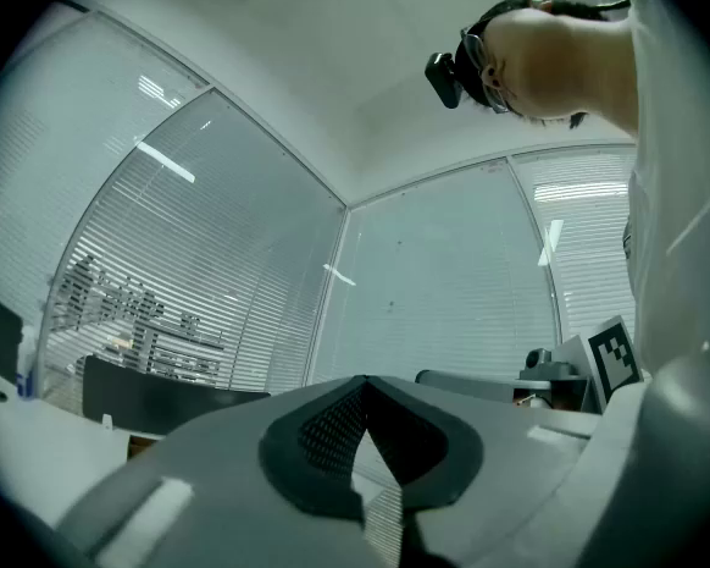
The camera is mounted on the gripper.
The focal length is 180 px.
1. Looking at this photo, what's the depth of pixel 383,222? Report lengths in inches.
43.8 in
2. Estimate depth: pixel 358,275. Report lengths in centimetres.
106.1 cm
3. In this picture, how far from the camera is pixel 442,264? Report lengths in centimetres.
78.1 cm
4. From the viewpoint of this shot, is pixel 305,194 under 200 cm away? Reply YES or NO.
YES
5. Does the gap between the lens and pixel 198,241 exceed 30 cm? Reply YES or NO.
YES
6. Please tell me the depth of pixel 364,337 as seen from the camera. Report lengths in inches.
34.5 in
